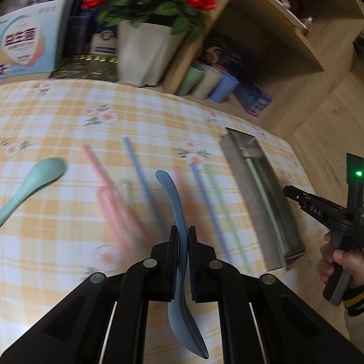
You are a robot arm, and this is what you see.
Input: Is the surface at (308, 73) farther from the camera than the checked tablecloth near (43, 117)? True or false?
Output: True.
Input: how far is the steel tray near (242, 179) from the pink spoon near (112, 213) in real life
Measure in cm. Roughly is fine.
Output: The 3D distance between the pink spoon near (112, 213) and the steel tray near (242, 179) comes to 22 cm.
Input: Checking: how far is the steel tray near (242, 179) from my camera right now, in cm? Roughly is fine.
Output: The steel tray near (242, 179) appears at a camera distance of 29 cm.
